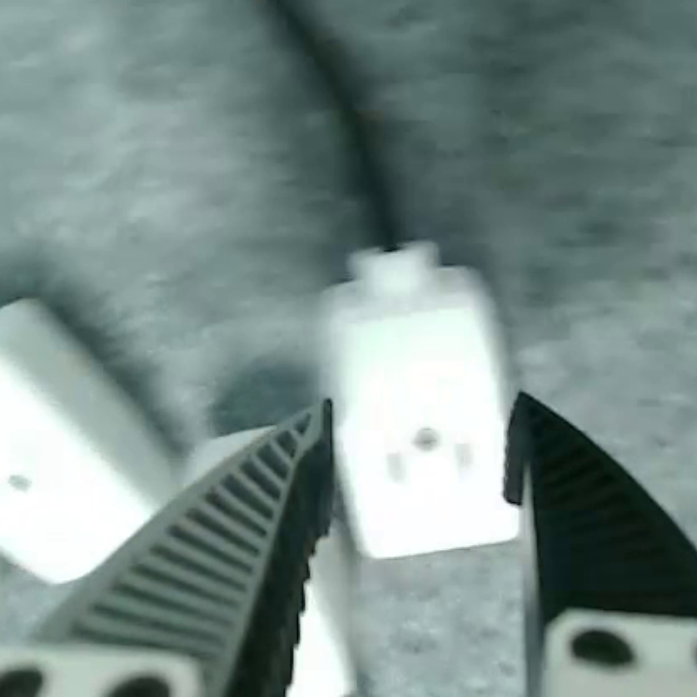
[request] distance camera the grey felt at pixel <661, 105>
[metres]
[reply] 0.130 metres
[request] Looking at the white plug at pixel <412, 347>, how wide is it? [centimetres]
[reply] 3.0 centimetres
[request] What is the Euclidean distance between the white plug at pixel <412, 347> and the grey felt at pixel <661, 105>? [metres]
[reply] 0.060 metres
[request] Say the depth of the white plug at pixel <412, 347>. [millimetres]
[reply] 125 millimetres
